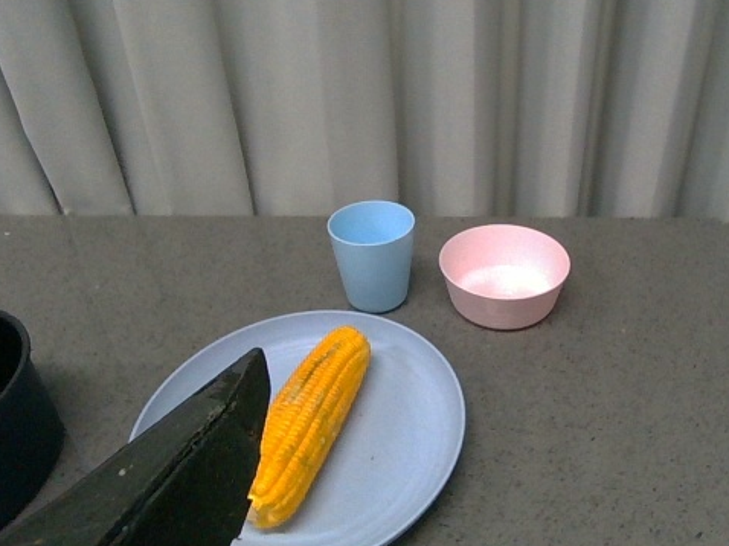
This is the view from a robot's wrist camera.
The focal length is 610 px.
Prompt: Give me the side offset to the corn @ (308, 411), measured from the fingertips. (Unit: centimetres) Format: JSON Positive means right.
Response: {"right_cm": -10.4}

Prompt: Tell me whether the jaws would still fall short of the corn @ (308, 411) once pushed 9 cm along their axis. Format: JSON
Response: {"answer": true}

Prompt: Should the gripper go up or down in the onboard camera view so it's aimed squarely at the corn @ (308, 411)? Format: JSON
Response: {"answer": "down"}

